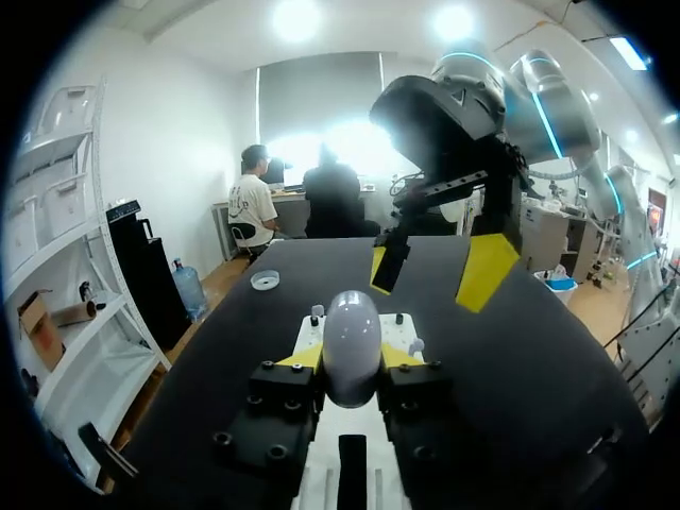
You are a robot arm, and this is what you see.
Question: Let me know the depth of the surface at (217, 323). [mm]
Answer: Depth: 318 millimetres.

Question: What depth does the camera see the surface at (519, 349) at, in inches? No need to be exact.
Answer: 9 inches from the camera.

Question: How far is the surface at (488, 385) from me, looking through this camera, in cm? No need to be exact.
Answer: Roughly 19 centimetres from the viewpoint.

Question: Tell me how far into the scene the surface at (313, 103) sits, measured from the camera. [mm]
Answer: Around 2184 millimetres.

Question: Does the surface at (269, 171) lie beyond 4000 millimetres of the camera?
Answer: nope

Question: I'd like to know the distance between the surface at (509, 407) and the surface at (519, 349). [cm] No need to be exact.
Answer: It comes to 10 centimetres.

